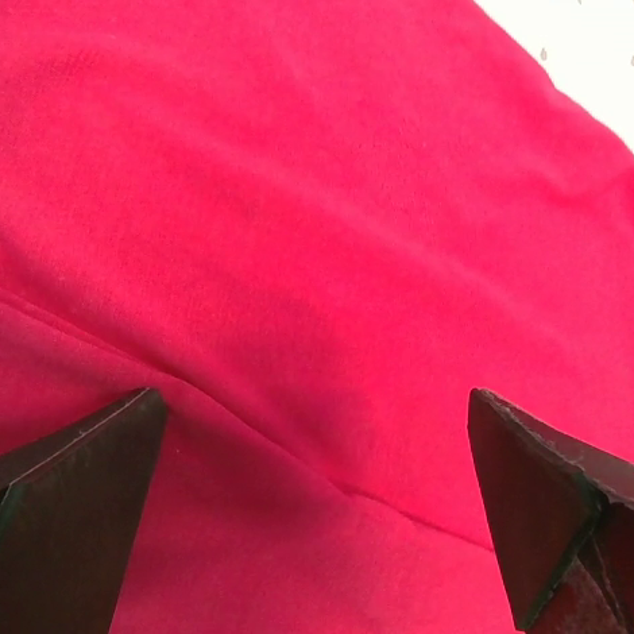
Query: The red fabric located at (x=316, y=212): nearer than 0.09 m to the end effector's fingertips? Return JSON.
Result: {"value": true}
